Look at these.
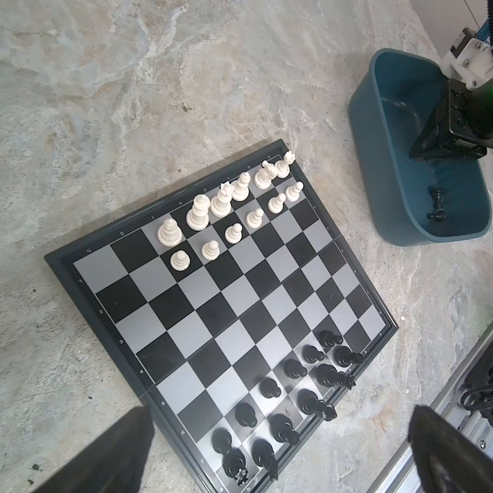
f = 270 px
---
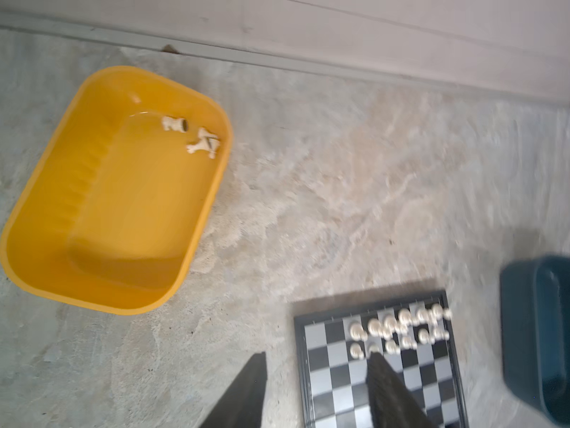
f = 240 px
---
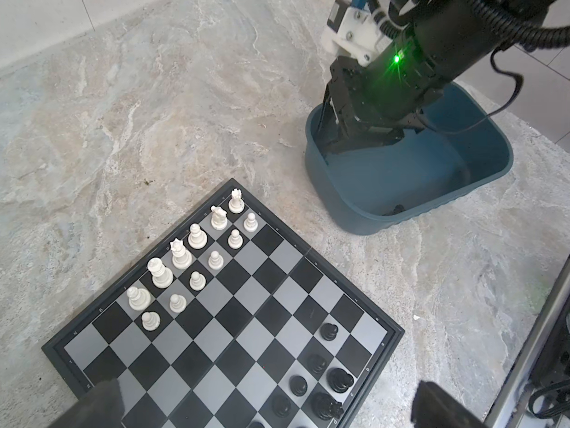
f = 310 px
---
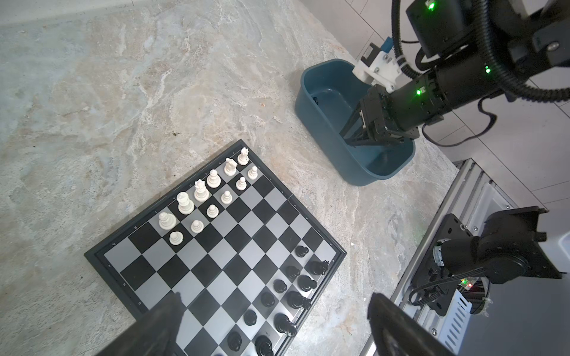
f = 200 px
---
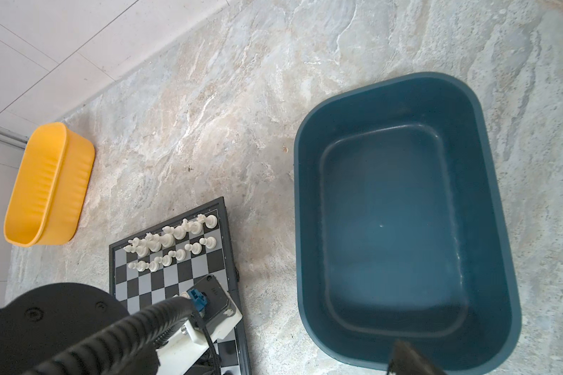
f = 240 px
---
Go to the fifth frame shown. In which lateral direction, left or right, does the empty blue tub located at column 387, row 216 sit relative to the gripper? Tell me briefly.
Going by the photo, right.
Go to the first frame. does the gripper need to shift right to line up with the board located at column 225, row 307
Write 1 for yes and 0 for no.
0
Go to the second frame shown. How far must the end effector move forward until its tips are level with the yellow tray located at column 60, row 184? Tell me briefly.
Roughly 19.9 centimeters.
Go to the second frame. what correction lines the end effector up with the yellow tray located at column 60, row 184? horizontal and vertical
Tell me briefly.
Approximately 28.1 centimeters to the left and 1.0 centimeters up.
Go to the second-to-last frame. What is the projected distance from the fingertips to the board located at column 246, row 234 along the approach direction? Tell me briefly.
17.0 centimeters in the pointing direction.
